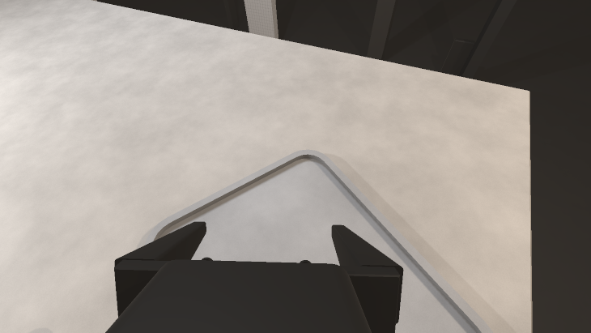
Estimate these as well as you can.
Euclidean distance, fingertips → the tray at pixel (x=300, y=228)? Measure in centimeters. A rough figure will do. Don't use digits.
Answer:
Twelve centimetres
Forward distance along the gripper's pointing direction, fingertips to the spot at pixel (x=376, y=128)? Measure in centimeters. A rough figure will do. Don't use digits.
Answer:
Twenty-one centimetres
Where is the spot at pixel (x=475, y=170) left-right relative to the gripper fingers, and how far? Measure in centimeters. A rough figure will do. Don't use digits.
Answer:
Right by twenty-three centimetres
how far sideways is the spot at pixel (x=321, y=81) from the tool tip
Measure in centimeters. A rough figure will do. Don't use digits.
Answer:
Right by seven centimetres
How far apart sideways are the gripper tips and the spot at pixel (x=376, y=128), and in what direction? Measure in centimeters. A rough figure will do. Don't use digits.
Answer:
Right by thirteen centimetres
